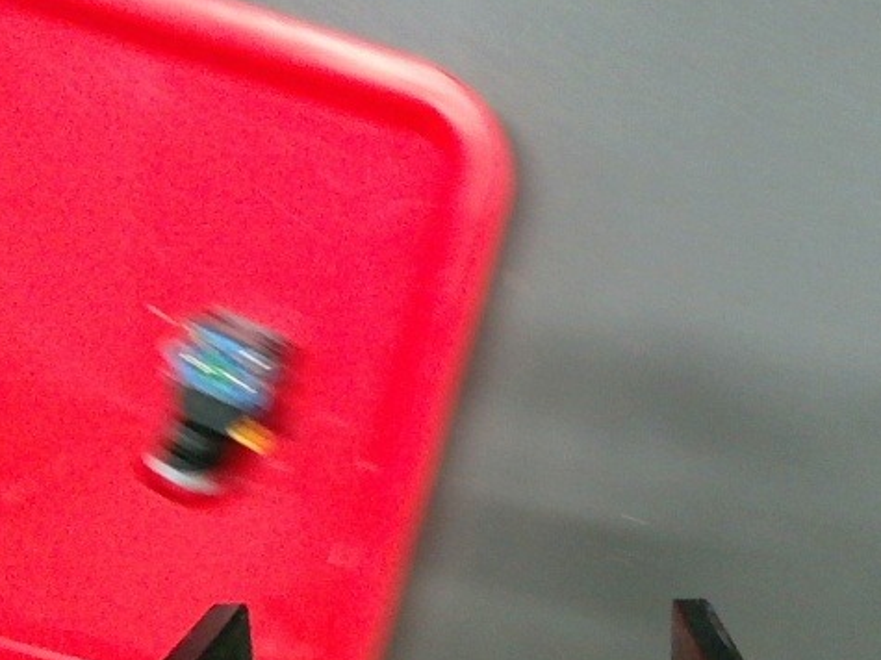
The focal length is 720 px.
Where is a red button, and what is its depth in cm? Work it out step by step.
Pixel: (217, 397)
Edge pixels: (201, 494), (237, 316)
Span in the image = √((237 - 201)² + (494 - 316)²) = 182 px
Actual span ≈ 7.8 cm
Distance = focal length · actual span / span in the image = 720 · 7.8 / 182 = 30.9 cm
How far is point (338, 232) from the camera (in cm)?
28.0
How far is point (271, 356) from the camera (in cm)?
29.1
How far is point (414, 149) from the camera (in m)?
0.271
